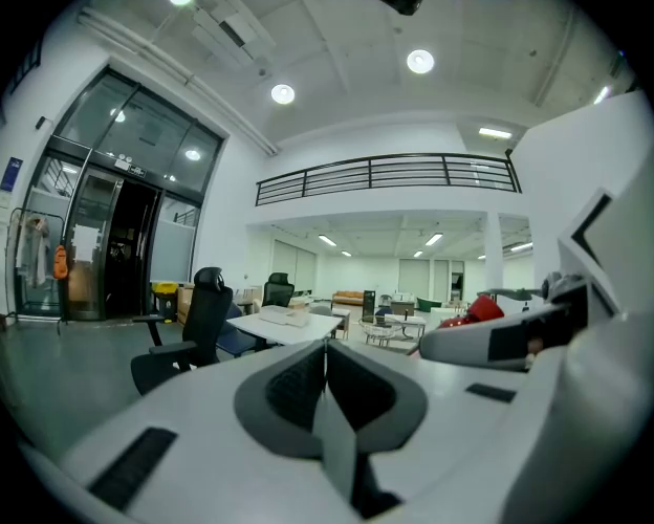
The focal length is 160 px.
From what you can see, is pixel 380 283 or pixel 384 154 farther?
pixel 380 283

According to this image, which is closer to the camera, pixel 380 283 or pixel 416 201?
pixel 416 201

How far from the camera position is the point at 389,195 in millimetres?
2539

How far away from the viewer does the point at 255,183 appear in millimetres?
3922

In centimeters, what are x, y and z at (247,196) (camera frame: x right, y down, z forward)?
(-208.4, -173.6, 375.7)

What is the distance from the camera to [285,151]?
393.3cm

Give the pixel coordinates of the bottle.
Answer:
(476, 313)

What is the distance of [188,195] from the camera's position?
100.53 inches

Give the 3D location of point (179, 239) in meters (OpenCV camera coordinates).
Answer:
(-3.009, -0.468, 2.531)

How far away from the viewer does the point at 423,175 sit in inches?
98.34

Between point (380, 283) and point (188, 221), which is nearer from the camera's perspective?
point (188, 221)

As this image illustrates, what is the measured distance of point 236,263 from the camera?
3579 mm

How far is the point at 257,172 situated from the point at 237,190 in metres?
0.94

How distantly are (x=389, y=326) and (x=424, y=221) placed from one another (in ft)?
8.51

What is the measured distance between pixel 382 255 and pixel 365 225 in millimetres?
3346

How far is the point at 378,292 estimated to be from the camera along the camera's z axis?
694.5 centimetres

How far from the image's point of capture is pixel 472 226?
120.82 inches

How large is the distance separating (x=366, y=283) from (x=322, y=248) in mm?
2589
